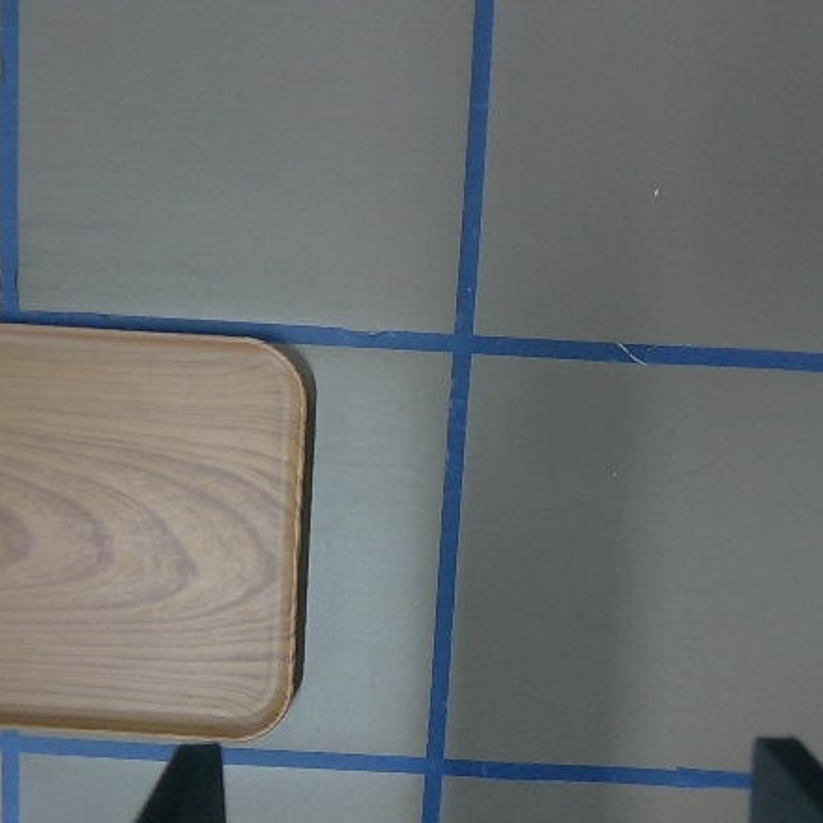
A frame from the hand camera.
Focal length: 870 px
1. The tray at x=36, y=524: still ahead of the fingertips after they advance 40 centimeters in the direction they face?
Nope.
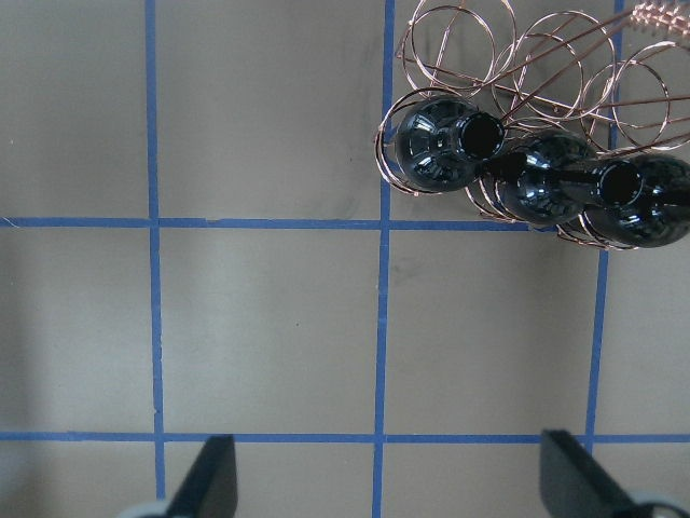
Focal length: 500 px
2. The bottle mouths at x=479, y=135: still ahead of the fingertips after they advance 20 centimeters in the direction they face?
Nope.
